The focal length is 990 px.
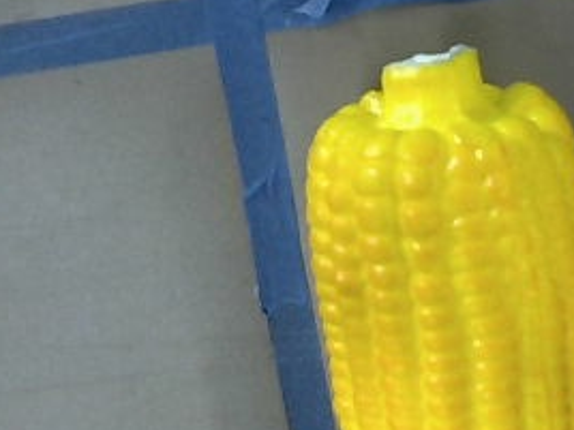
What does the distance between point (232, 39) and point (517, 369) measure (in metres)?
0.08

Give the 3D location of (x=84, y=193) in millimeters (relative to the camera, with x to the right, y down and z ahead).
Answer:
(-41, -5, 209)

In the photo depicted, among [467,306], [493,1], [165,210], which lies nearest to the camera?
[467,306]

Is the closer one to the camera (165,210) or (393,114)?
(393,114)

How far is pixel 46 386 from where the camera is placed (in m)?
0.23

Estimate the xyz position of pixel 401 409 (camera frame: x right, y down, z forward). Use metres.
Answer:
(0.020, 0.033, 0.170)

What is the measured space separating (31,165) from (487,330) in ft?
0.33

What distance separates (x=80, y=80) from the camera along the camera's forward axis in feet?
0.66

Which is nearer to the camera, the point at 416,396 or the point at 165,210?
the point at 416,396

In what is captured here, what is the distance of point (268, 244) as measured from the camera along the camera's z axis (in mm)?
208

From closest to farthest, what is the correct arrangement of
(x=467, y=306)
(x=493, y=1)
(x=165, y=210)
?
1. (x=467, y=306)
2. (x=493, y=1)
3. (x=165, y=210)

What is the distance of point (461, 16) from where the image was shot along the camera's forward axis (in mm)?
189

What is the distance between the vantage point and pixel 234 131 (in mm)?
201

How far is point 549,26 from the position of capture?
0.615 feet

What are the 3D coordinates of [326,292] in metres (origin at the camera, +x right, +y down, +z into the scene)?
(0.007, 0.014, 0.176)

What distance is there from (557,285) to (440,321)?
0.02 m

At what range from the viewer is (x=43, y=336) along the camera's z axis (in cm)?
22.1

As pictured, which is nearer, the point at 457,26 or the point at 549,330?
the point at 549,330

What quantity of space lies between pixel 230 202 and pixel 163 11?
4.0 cm

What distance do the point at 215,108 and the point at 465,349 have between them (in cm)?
7.2

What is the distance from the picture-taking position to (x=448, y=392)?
16.5 centimetres

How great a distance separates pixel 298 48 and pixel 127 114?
0.121 ft

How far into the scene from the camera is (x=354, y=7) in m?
0.19
